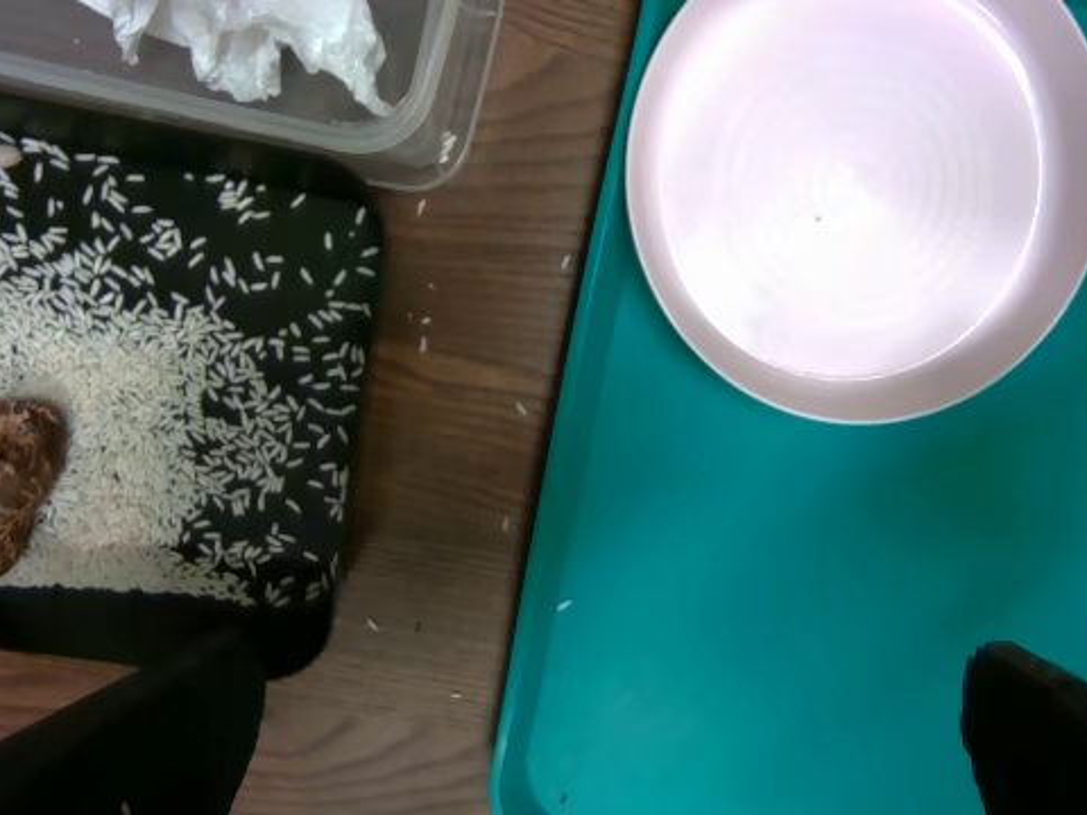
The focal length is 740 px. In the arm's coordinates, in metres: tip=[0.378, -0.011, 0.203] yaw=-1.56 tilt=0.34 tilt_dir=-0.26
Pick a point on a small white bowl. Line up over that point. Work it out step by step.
Small white bowl: pixel (872, 134)
Where the gripper would land: (565, 430)
Offset right in the picture: about 0.120 m
Offset up in the picture: about 0.118 m
Picture right, in the arm's axes = (cos(yaw), sin(yaw)) = (cos(-1.56), sin(-1.56)) = (0.011, -1.000)
Picture up, in the arm's axes = (-sin(yaw), cos(yaw)) = (1.000, 0.011)
Move = offset right * picture right + offset up * picture up = 0.120 * (0.011, -1.000) + 0.118 * (1.000, 0.011) = (0.119, -0.119) m
New position = tip + move = (0.378, -0.011) + (0.119, -0.119) = (0.497, -0.130) m
Distance to move = sqrt(0.119^2 + (-0.119)^2) = 0.168 m
Lined up already (within 0.02 m)? 0.168 >= 0.02, so no
